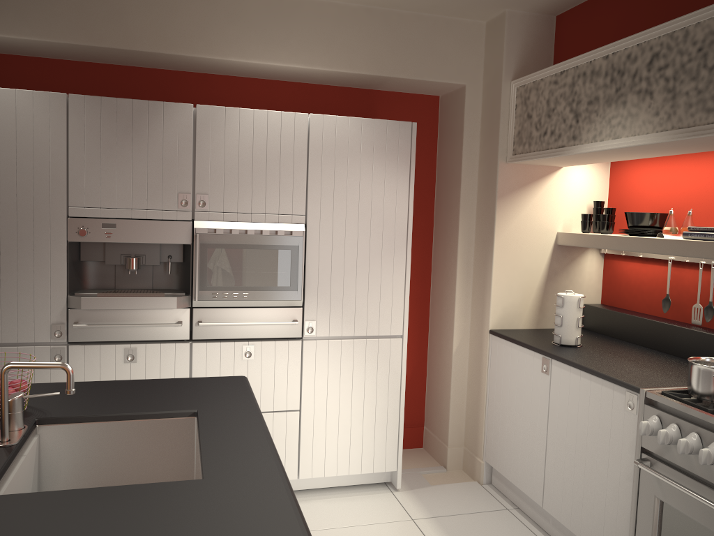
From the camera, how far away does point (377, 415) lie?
12.3ft

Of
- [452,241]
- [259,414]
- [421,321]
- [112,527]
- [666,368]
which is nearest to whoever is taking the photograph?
[112,527]

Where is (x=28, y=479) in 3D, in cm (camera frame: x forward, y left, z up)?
(183, 97, -64)

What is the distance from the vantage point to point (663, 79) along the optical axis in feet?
8.71

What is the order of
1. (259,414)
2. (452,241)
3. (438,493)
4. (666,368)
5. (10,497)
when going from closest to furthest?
(10,497) < (259,414) < (666,368) < (438,493) < (452,241)

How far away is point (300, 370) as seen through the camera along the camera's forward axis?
3.60 metres

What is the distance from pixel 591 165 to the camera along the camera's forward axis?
4064 mm

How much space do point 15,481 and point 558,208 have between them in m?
3.38

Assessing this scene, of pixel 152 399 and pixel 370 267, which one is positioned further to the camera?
pixel 370 267

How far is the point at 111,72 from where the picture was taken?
386 cm

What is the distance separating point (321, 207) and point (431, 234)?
1.26 meters

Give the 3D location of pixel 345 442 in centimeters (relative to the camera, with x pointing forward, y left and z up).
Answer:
(372, 7, -107)

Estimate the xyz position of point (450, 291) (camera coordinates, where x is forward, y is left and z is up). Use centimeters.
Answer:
(425, -64, -19)

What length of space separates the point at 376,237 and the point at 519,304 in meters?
1.08

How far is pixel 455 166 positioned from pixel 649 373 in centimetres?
188

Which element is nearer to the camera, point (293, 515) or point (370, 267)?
point (293, 515)

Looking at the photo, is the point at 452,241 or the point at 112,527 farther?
the point at 452,241

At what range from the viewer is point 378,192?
143 inches

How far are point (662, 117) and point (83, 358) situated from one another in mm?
3042

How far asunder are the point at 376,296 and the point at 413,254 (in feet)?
3.02

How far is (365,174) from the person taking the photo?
361 cm

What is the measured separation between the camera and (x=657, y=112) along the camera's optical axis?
2.68m

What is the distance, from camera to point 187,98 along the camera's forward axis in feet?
13.1
